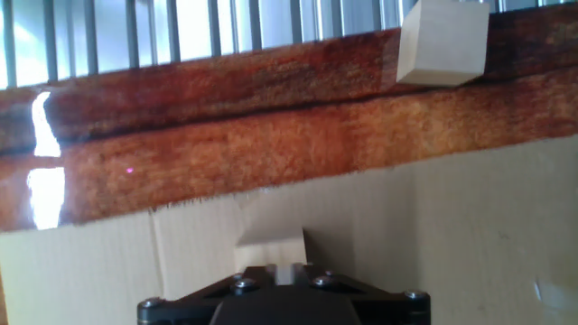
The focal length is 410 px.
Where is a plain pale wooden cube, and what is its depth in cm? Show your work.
Location: (444, 28)
Edge pixels: (401, 39), (486, 46)
Apparent size = √((486 − 401)² + (46 − 39)²) = 85 px
Actual size ≈ 7.3 cm
Depth = focal length × actual size ÷ apparent size = 410 × 7.3 ÷ 85 = 35.2 cm
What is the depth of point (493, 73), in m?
0.401
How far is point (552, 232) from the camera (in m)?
0.394
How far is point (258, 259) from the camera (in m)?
0.328
